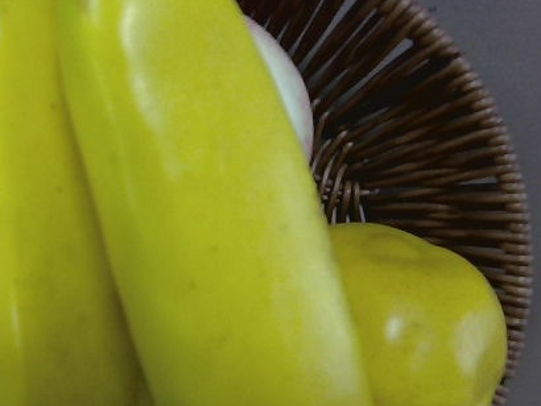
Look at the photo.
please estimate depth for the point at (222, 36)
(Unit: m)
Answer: I'd estimate 0.113m.
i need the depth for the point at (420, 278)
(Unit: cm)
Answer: Roughly 16.9cm from the viewpoint.
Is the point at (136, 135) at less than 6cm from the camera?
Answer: No
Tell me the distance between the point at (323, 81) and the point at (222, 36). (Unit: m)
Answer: Close to 0.107m.
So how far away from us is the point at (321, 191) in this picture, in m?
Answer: It's about 0.232m away.
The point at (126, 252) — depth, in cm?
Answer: Depth: 11.4cm.
